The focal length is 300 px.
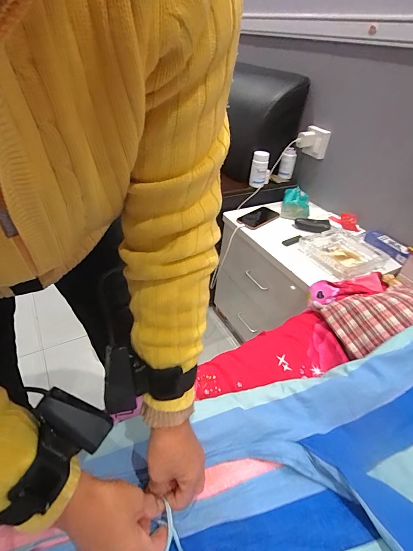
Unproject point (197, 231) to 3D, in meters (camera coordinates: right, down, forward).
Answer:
(-0.008, -0.040, 0.273)

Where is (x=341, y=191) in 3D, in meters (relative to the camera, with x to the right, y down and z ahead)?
(0.471, -0.291, 1.043)

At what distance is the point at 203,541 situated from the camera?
1.104 ft

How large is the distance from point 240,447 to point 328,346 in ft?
0.998

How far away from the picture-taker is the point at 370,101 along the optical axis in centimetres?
89.9

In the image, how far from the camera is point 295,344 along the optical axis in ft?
2.046

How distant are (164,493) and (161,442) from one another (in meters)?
0.076

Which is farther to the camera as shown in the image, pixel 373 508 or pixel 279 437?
pixel 279 437

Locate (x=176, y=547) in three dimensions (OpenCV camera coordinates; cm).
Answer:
(-3.3, 29.6, 32.4)

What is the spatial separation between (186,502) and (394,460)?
0.308 meters

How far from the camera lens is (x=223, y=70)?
20.1cm

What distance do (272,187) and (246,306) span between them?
0.446 metres

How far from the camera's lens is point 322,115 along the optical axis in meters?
1.014

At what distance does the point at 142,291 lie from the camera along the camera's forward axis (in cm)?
30.1

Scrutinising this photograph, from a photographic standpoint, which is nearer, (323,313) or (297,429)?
(297,429)

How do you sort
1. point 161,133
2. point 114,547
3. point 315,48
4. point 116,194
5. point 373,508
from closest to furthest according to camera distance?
point 161,133 < point 116,194 < point 114,547 < point 373,508 < point 315,48

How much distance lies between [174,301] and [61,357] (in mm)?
997

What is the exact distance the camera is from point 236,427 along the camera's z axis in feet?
1.424

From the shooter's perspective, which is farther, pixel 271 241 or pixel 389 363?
pixel 271 241

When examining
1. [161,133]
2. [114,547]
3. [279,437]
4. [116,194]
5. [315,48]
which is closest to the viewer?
[161,133]

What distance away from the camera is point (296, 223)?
983 mm

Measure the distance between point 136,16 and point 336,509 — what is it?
50.5 cm

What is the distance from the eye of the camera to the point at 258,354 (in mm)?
599
